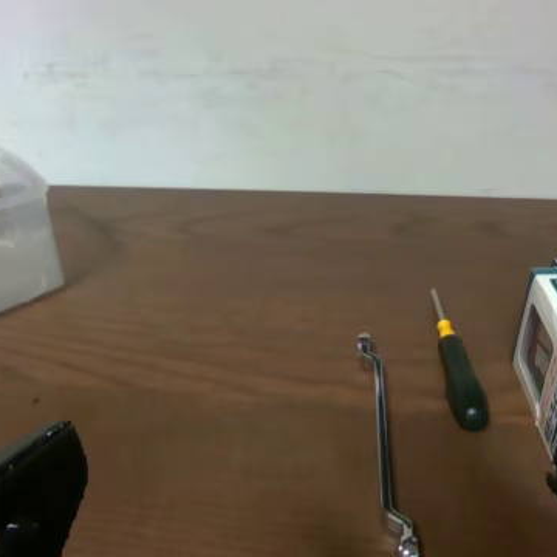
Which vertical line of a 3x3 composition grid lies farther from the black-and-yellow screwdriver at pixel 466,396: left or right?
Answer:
left
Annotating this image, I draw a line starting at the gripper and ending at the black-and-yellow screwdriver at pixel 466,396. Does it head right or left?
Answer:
right
